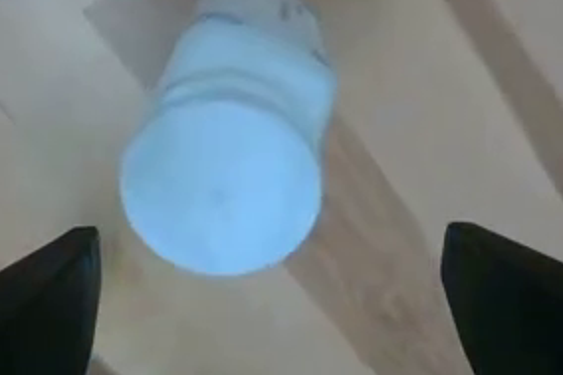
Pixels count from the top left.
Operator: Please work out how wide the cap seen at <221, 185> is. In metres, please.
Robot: To fit around the cap seen at <221, 185>, the fingers should spread 0.038 metres.
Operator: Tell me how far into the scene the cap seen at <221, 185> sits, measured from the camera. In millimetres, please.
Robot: From the viewpoint of this photo, the cap seen at <221, 185> is 122 millimetres away.
